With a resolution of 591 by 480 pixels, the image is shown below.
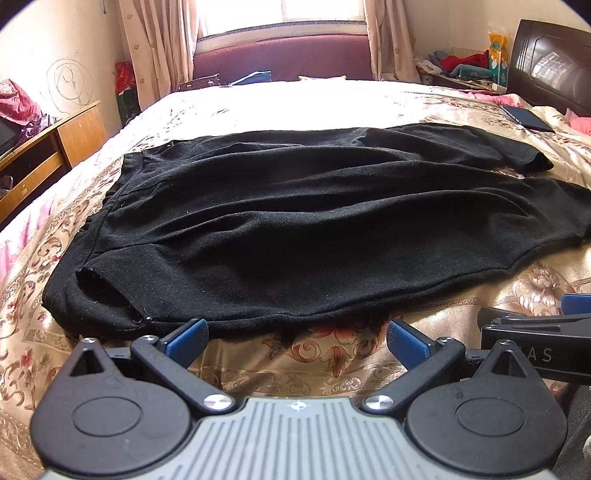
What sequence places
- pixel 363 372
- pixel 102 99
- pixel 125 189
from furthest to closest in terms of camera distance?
pixel 102 99 > pixel 125 189 > pixel 363 372

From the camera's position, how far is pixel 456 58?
1354 millimetres

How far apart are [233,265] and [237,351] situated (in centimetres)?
7.6

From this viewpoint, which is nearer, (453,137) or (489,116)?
(453,137)

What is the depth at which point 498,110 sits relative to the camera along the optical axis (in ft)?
2.236

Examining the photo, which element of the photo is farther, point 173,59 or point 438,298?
point 173,59

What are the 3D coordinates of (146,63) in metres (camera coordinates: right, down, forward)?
(-1.203, -1.541, 1.533)

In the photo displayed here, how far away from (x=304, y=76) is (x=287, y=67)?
15.2 cm

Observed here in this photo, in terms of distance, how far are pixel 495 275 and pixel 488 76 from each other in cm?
184.8

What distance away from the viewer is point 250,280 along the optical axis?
226 mm

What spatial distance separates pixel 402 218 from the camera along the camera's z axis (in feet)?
0.856

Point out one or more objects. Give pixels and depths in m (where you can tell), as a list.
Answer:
- wooden cabinet (48, 148)
- bed (332, 103): 0.638 m

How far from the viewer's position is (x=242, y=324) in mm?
190

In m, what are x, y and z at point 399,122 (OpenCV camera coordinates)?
(0.215, -0.285, 0.506)

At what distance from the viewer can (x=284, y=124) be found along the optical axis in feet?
1.730

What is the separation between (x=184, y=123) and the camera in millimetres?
647

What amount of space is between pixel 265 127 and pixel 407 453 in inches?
22.61

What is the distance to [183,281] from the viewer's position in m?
0.222
